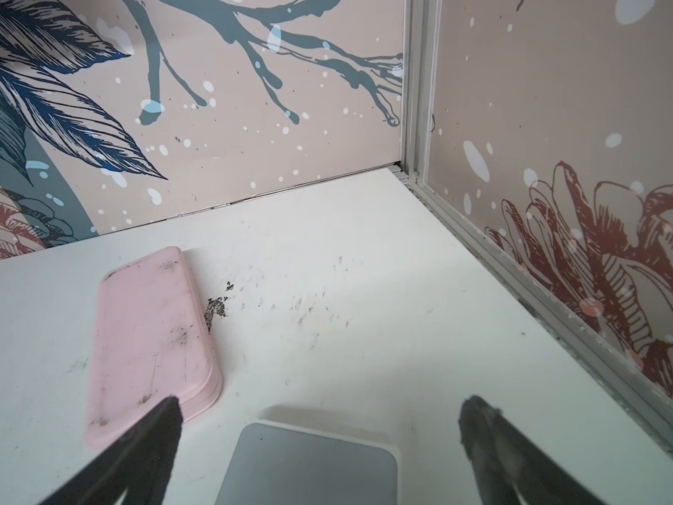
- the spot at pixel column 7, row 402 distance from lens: 23.7 cm.
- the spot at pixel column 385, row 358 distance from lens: 23.7 cm.
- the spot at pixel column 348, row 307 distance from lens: 27.9 cm.
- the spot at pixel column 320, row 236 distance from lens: 36.8 cm.
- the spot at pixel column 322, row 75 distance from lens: 43.5 cm.
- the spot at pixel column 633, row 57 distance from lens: 20.5 cm.
